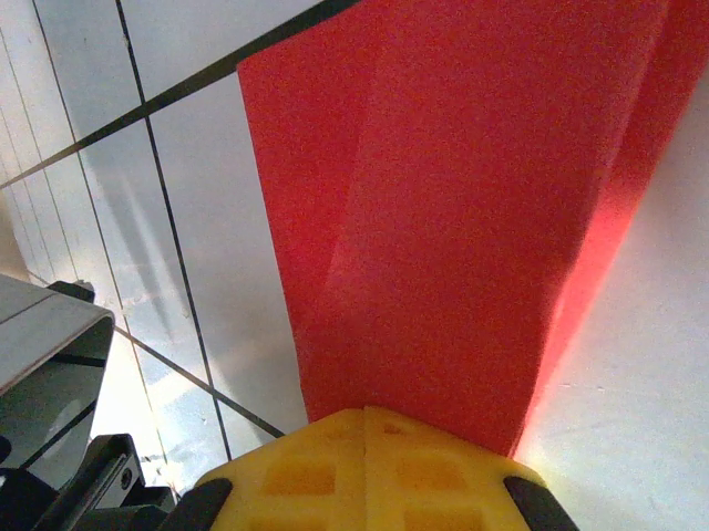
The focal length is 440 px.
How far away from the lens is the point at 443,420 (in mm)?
77

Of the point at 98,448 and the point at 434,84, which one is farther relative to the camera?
the point at 98,448

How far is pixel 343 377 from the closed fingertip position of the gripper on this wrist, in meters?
0.012

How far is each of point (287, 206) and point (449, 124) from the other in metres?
0.043

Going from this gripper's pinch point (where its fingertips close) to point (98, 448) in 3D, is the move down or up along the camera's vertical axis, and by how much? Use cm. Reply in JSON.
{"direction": "down", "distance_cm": 1.8}

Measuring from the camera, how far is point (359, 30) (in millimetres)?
67

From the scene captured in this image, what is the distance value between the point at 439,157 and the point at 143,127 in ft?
0.383

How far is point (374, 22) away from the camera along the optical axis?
6.4 centimetres

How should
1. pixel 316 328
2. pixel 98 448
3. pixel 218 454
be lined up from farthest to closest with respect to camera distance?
1. pixel 218 454
2. pixel 98 448
3. pixel 316 328

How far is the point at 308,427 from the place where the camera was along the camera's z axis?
80 millimetres

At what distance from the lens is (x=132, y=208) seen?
173mm

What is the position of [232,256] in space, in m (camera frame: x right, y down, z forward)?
(-0.034, -0.004, 0.121)

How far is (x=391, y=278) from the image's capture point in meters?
0.076

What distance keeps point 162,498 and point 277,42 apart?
0.139 meters

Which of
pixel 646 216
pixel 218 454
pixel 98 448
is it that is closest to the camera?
pixel 646 216

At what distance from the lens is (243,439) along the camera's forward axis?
0.503 feet

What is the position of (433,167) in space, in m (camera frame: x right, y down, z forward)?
(0.012, -0.015, 0.064)

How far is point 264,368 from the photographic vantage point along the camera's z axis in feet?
0.412

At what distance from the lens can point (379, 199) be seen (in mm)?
73

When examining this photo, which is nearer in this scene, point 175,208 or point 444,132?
point 444,132

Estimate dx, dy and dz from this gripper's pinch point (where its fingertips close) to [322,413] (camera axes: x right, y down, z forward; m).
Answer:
(-0.010, 0.000, 0.013)

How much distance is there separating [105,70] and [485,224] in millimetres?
154

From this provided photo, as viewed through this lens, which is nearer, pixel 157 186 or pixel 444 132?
pixel 444 132

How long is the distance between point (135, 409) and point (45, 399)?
0.761 feet

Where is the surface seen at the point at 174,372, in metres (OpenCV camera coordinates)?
(-0.079, 0.045, 0.192)

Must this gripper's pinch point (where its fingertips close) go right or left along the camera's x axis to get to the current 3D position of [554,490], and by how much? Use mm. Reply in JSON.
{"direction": "right", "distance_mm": 28}
